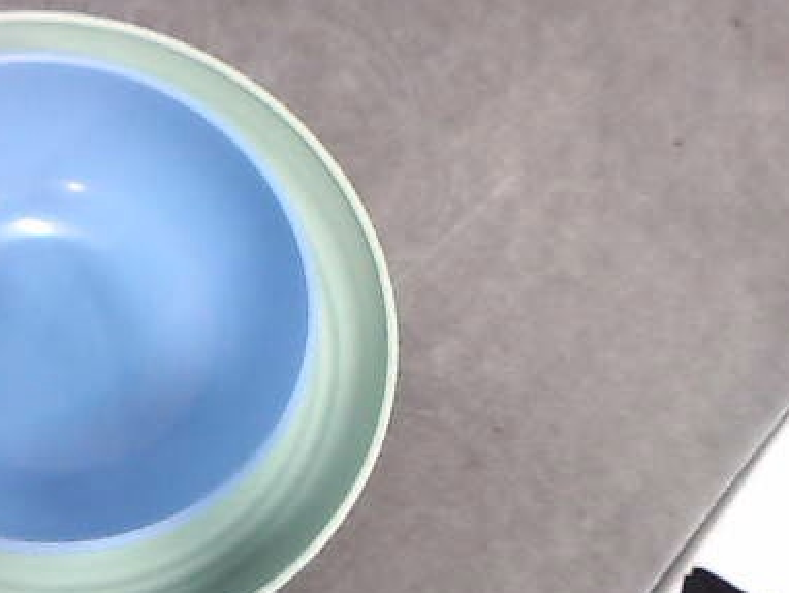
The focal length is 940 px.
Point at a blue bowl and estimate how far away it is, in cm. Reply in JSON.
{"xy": [36, 275], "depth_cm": 29.8}
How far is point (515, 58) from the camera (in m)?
0.386
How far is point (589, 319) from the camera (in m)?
0.364
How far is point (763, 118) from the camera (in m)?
0.423
